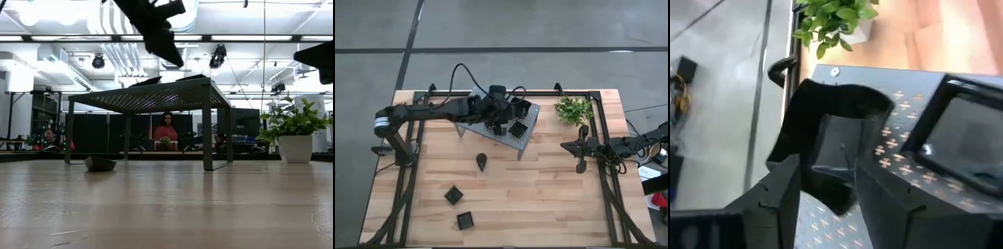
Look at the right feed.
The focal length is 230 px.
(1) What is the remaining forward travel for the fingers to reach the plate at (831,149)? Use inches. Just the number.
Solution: 3.3
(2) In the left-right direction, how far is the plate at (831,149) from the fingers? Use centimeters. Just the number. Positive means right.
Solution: +1.0
